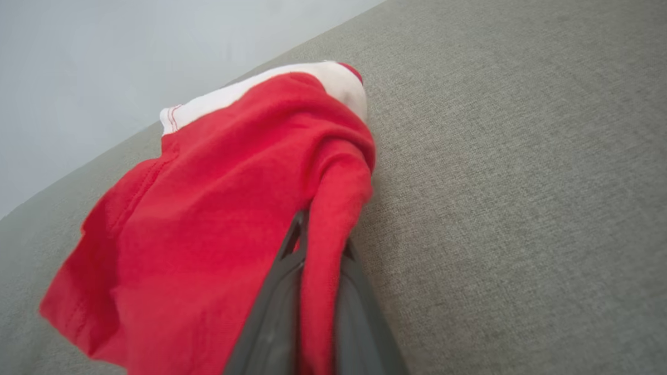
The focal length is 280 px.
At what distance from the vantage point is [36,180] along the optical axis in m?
0.595

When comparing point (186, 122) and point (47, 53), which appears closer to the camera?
point (186, 122)

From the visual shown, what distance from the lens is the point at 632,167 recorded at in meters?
0.117

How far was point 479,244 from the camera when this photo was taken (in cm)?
12.0

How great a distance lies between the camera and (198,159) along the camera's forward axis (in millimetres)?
119

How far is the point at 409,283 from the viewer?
12.0 cm

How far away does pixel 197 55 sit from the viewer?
50.0 cm

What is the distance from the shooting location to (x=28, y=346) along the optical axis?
171 mm

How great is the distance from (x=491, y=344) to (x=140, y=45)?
625 mm

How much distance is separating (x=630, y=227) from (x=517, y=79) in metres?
0.101

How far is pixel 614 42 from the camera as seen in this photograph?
160mm

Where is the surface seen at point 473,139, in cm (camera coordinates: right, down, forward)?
(7.6, -2.6, 15.1)

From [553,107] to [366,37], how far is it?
0.179m

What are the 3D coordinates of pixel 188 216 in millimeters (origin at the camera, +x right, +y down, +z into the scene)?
(-61, 12, 111)

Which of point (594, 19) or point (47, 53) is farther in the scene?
point (47, 53)

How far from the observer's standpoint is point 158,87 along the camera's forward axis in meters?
0.522

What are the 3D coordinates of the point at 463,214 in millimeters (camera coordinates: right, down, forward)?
(62, 13, 129)

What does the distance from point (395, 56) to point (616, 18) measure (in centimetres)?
14.1

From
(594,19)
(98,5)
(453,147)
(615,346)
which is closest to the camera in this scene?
(615,346)

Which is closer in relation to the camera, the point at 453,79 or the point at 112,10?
the point at 453,79

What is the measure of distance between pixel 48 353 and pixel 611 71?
1.286ft

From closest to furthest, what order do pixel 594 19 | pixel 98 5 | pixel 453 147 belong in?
pixel 453 147 < pixel 594 19 < pixel 98 5
